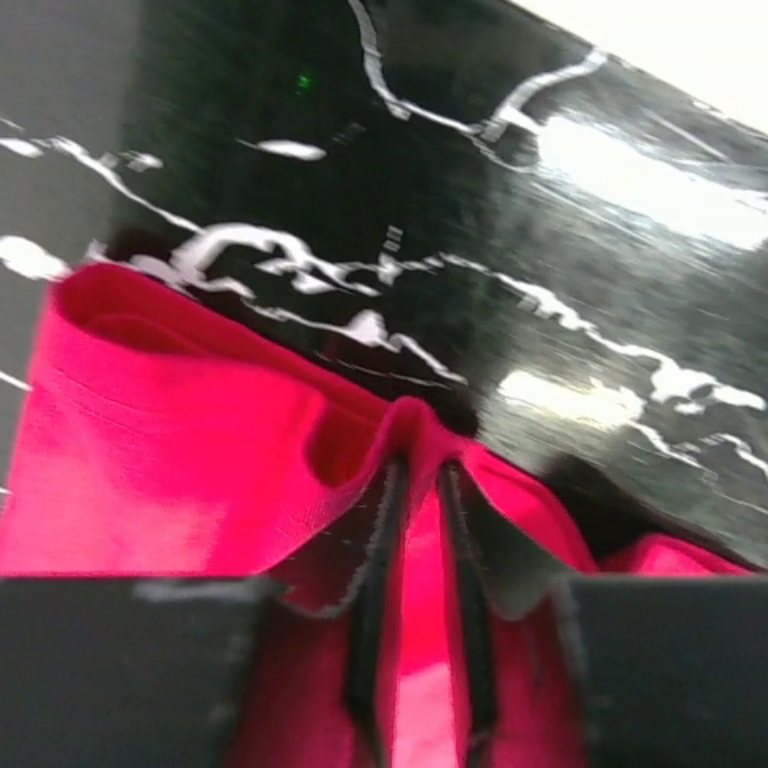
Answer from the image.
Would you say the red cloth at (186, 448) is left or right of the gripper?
The answer is left.

